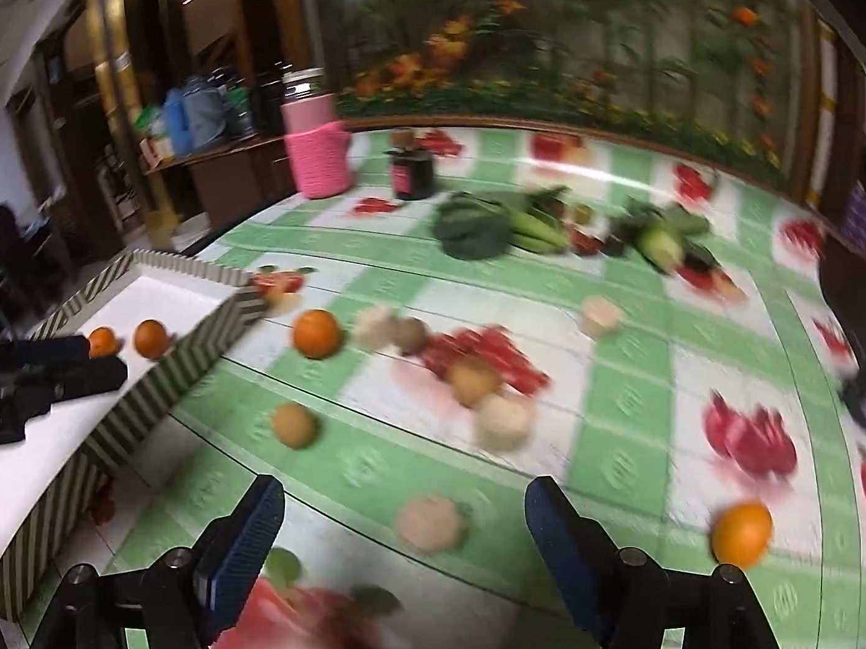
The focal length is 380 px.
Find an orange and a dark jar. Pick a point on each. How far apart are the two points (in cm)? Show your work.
Orange: pixel (317, 333), depth ≈ 23.6 cm
Dark jar: pixel (411, 170), depth ≈ 40.8 cm
Gap in the image plane ≈ 23.0 cm
Depth gap = 40.8 − 23.6 = 17.2 cm
Distance = √(gap in the image plane² + depth gap²) = √(23.0² + 17.2²) = 28.7 cm
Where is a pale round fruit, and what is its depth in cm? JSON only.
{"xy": [431, 523], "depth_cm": 14.7}
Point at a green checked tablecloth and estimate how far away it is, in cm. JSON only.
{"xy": [628, 399], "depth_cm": 19.9}
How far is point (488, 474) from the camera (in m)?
0.180
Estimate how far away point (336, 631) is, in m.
0.132
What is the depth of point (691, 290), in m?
0.270
